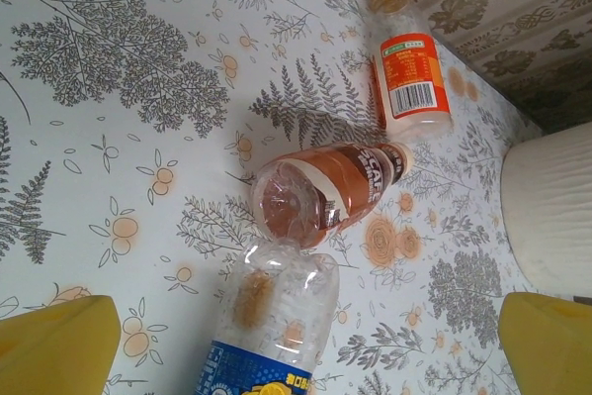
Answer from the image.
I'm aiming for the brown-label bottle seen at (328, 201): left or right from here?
right
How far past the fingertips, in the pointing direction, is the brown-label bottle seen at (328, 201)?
12 centimetres
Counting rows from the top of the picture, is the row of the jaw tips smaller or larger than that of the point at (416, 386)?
smaller
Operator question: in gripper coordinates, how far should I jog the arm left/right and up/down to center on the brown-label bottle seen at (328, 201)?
1 centimetre right / 4 centimetres down
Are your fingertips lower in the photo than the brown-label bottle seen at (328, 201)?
yes
